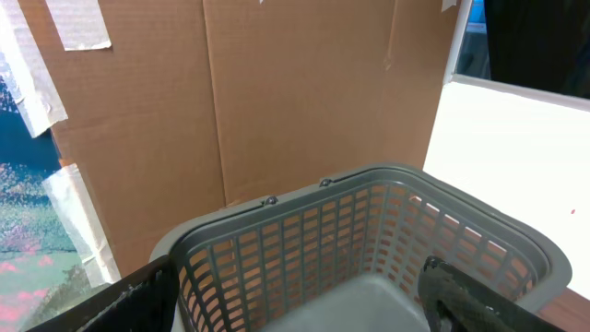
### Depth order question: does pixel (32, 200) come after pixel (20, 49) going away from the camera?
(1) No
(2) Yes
(2)

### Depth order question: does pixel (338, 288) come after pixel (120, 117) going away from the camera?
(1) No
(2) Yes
(2)

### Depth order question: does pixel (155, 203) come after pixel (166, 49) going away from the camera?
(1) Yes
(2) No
(1)

